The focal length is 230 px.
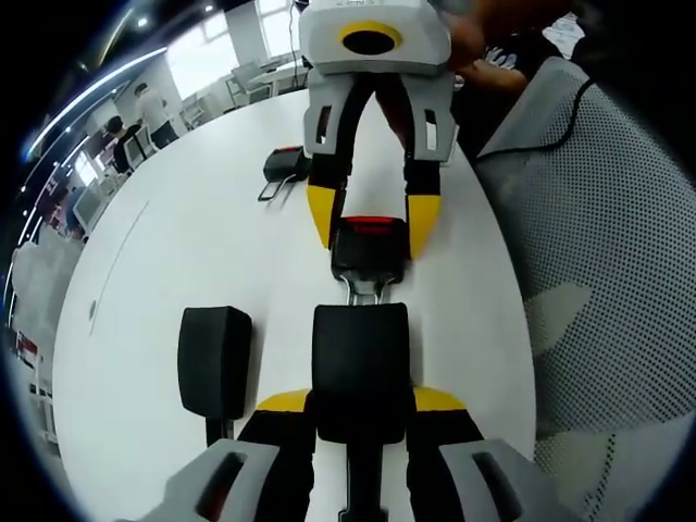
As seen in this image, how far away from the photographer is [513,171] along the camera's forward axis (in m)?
0.17

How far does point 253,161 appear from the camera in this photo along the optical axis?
0.27m

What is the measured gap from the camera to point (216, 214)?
219 mm

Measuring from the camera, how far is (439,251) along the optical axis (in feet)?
0.54

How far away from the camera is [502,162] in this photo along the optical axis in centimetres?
18.7

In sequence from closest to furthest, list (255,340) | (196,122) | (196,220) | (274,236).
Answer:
1. (255,340)
2. (274,236)
3. (196,220)
4. (196,122)

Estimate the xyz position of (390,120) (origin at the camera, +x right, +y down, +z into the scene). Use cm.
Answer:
(2.4, -11.6, 14.2)

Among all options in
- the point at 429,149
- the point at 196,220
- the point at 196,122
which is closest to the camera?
the point at 429,149

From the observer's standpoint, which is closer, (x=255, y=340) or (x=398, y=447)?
(x=398, y=447)

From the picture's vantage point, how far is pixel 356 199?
19.9cm

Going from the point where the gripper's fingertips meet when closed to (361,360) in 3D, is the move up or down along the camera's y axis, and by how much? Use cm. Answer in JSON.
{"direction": "up", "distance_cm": 2.0}

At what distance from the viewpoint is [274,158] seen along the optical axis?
214 mm

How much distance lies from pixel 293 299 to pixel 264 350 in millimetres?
41

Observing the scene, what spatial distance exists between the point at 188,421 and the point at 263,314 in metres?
0.11

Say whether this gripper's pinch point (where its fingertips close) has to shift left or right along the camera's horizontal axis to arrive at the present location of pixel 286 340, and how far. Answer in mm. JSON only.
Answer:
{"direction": "left", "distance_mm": 50}

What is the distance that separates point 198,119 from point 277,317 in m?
5.33

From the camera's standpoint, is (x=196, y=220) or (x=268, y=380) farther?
(x=196, y=220)

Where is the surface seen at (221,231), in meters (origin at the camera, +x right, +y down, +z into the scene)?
(-0.140, -0.046, 0.203)

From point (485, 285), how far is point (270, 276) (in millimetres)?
159

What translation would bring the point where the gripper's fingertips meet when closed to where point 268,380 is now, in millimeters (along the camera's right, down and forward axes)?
(-61, 8, 13)

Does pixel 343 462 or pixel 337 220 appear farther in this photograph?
pixel 337 220

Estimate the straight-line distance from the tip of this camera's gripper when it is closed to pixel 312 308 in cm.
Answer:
6.2

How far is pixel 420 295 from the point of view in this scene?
0.15m

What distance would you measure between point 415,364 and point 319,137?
6.19 inches

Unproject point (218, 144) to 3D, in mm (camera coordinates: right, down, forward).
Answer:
(-292, -275, 354)

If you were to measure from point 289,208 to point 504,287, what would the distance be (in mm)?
195

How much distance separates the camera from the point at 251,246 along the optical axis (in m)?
0.19
